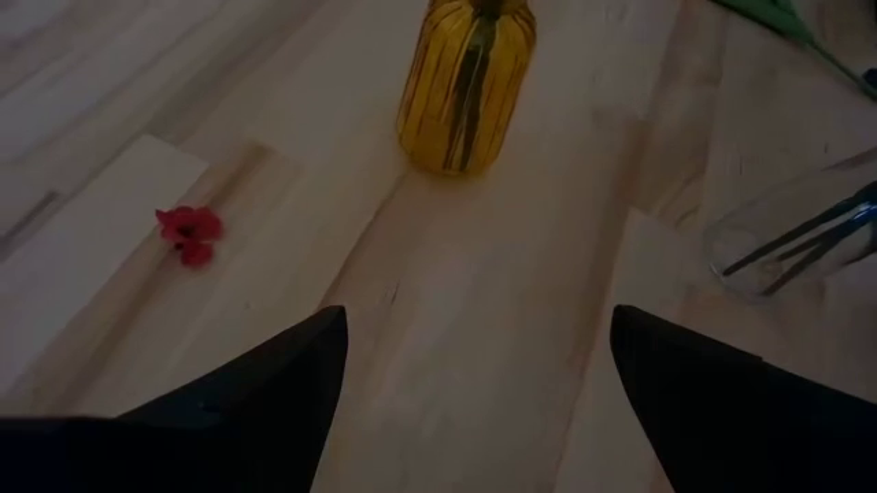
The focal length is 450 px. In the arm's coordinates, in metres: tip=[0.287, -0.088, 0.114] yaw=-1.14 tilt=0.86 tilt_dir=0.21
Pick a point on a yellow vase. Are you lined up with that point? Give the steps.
Yellow vase: pixel (463, 82)
Where the gripper would land if it went straight down: (402, 404)
Gap right in the picture ≈ 0.012 m
Gap up in the picture ≈ 0.142 m
Picture right, in the arm's axes = (cos(yaw), sin(yaw)) = (cos(-1.14), sin(-1.14)) = (0.418, -0.909)
Picture up, in the arm's axes = (-sin(yaw), cos(yaw)) = (0.909, 0.418)
Move = gap right × picture right + gap up × picture up = 0.012 × (0.418, -0.909) + 0.142 × (0.909, 0.418) = (0.134, 0.048) m
Goal = tip + move = (0.287, -0.088) + (0.134, 0.048) = (0.421, -0.040) m
Length of the move = √(0.134² + 0.048²) = 0.142 m
Lined up (within 0.02 m)? 0.142 ≥ 0.02, so no
